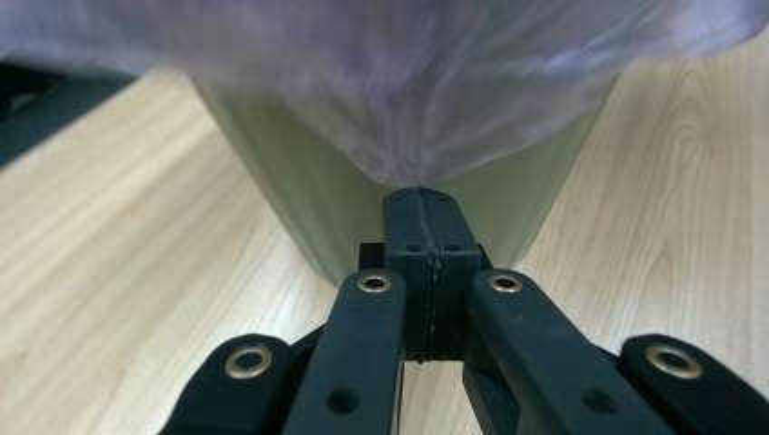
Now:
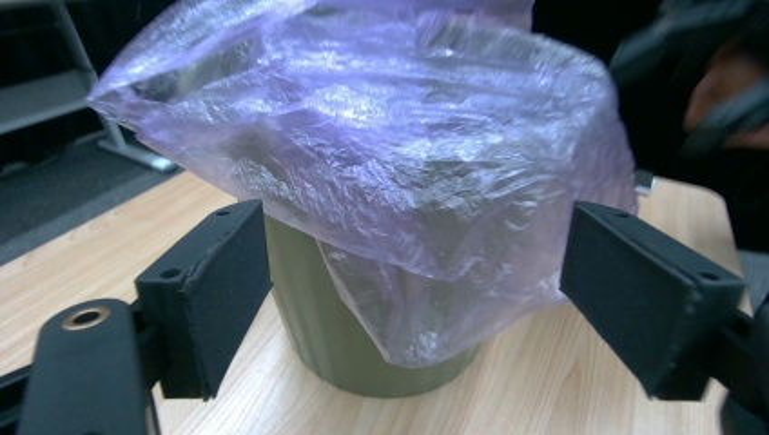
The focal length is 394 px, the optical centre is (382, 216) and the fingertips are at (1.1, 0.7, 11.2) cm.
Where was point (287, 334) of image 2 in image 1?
[292, 240]
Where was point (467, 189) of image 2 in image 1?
out of view
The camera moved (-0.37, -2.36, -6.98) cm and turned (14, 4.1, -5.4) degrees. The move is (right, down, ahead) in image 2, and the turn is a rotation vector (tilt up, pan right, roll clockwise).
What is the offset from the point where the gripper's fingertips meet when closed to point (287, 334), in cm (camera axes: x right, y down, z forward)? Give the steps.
Same point in image 1: (292, 240)
Lens distortion: small
Corrected for the turn = (292, 240) rotated by (-14, -4.1, 5.4) degrees = (250, 331)
Disparity in x = 250 - 287 = -37 px
Pixels from centre = 250 - 382 = -132 px
Depth = (focal length * move right - pixels from centre * move ahead) / disparity = (394 * (-0.37) - (-132) * (-6.98)) / (-37) = (-145.78 - 921.36) / (-37) = -1067.14 / (-37) = 28.8 cm
Right of the camera = (x - centre x) * depth / focal length = (287 - 382) * 28.8 / 394 = -6.9 cm
Down from the camera = (y - centre y) * depth / focal length = (334 - 216) * 28.8 / 394 = 8.6 cm
From the fingertips = (right, down, depth) - fingertips = (-6.9, 8.6, 28.8) - (1.1, 0.7, 11.2) = (-8.0, 7.9, 17.6) cm
If I closed now, would that point be between the fingertips? no
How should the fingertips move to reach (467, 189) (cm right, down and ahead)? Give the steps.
Same point in image 1: out of view, so can't triangulate
Estimated depth ~ 14.2 cm
Right of the camera = (x - centre x) * depth / focal length = (467 - 382) * 14.2 / 394 = 3.1 cm
Down from the camera = (y - centre y) * depth / focal length = (189 - 216) * 14.2 / 394 = -1.0 cm
From the fingertips = (right, down, depth) - fingertips = (3.1, -1.0, 14.2) - (1.1, 0.7, 11.2) = (2.0, -1.7, 3.0) cm
If I closed now, would that point be between the fingertips? no
